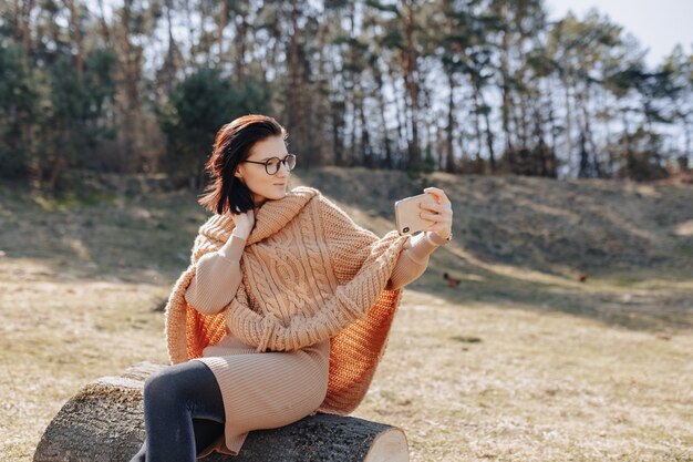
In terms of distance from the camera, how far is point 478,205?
25.0m

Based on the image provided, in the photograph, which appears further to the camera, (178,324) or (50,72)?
(50,72)

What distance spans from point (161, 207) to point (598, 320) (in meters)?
14.1

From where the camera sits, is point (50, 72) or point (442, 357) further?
point (50, 72)

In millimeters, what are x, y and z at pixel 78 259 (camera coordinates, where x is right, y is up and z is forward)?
(-5641, -605, 14109)

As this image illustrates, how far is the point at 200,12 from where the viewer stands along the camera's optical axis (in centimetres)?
2959

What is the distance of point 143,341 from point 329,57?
2549cm

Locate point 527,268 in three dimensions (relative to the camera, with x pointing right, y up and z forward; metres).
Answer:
(5.42, -1.13, 20.12)

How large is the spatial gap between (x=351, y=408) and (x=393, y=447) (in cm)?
39

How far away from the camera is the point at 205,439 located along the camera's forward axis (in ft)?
8.03

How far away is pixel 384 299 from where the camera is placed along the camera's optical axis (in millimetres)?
2938

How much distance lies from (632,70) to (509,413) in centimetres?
2974

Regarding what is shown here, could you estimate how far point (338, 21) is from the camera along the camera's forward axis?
31.3m

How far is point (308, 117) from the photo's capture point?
2888 cm

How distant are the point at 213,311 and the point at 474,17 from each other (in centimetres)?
2794

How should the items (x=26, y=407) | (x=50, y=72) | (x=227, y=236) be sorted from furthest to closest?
1. (x=50, y=72)
2. (x=26, y=407)
3. (x=227, y=236)

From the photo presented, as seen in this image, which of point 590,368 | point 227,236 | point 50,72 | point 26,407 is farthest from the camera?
point 50,72

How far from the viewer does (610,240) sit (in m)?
22.6

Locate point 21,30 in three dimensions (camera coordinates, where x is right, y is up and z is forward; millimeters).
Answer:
(-12013, 7409, 24828)

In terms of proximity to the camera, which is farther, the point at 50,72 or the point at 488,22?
the point at 488,22

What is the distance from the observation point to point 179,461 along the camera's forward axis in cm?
216

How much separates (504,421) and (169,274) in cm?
1003

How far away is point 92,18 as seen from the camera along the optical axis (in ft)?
93.5
